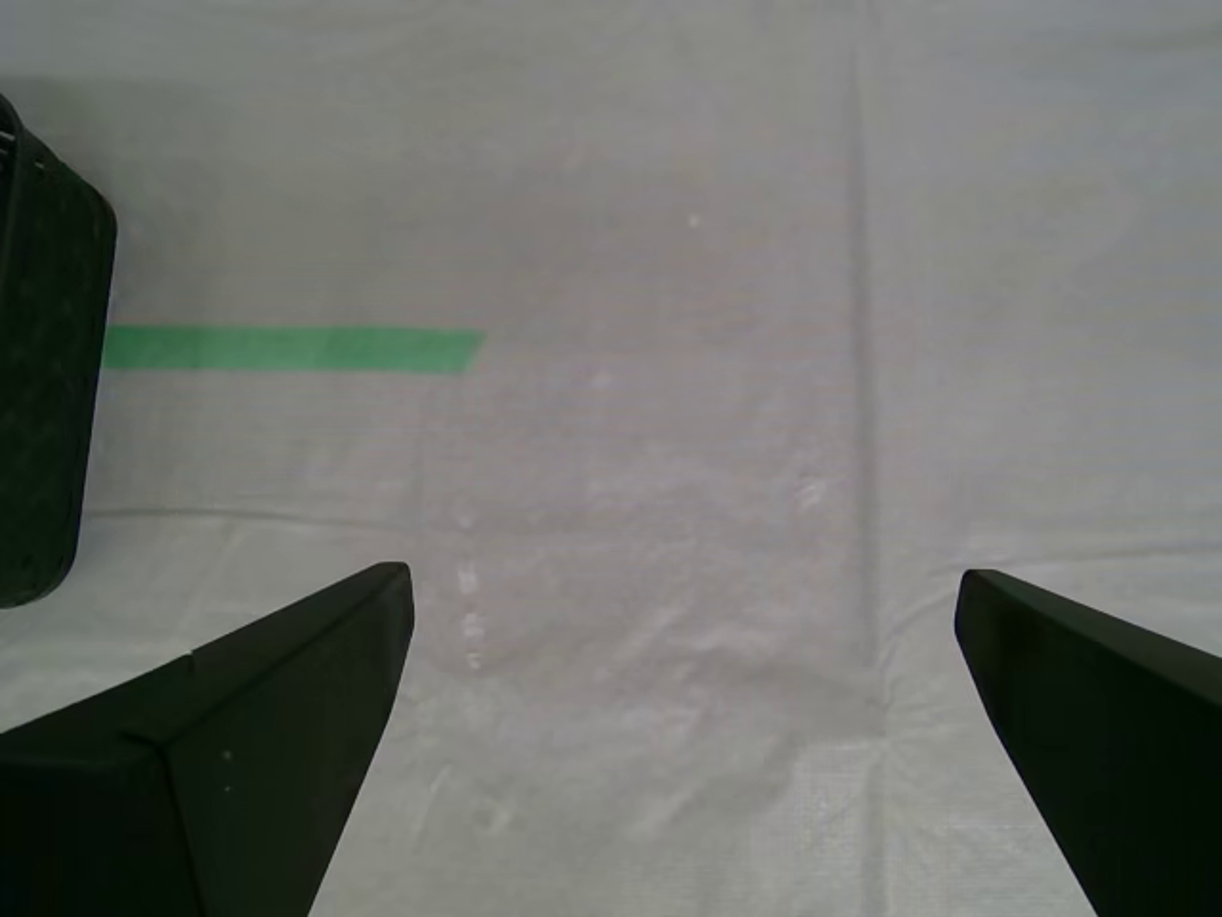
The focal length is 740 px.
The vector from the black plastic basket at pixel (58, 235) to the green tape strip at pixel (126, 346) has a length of 4.8 centimeters.
